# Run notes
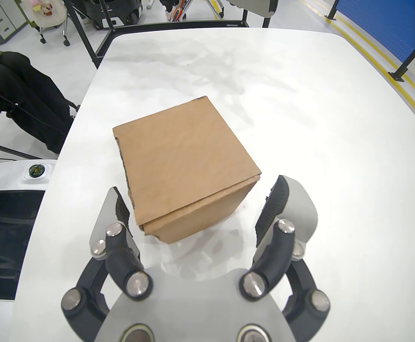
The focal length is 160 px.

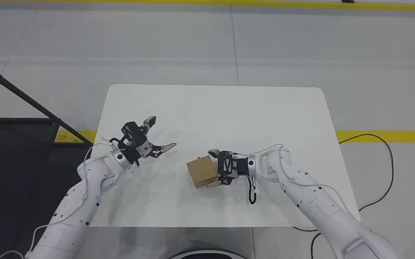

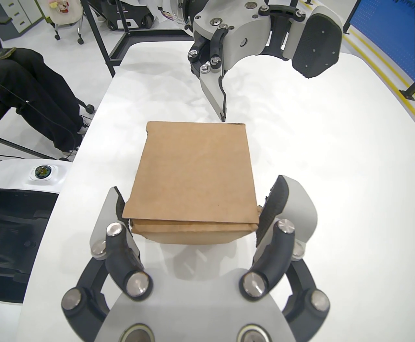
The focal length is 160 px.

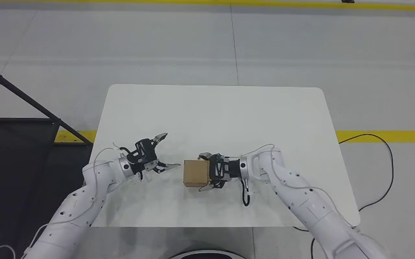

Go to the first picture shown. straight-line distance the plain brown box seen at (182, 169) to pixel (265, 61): 33.7 centimetres
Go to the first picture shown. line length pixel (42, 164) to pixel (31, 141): 76.2 centimetres
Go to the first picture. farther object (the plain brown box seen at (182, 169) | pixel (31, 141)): pixel (31, 141)
